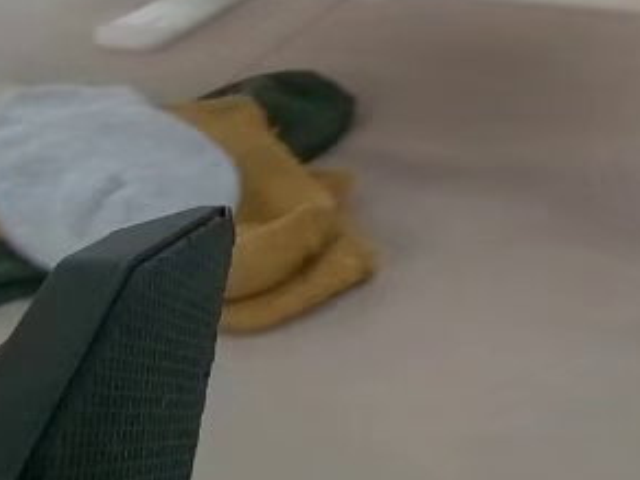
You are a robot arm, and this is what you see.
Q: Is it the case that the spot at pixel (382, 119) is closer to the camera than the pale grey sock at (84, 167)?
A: No
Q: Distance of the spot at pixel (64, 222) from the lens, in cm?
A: 31.1 centimetres
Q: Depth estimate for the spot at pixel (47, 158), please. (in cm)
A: 34.8 centimetres
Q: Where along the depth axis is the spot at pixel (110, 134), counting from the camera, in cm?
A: 34.8 centimetres
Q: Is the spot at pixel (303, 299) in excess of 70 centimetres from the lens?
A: No
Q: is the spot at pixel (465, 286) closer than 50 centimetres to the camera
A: Yes
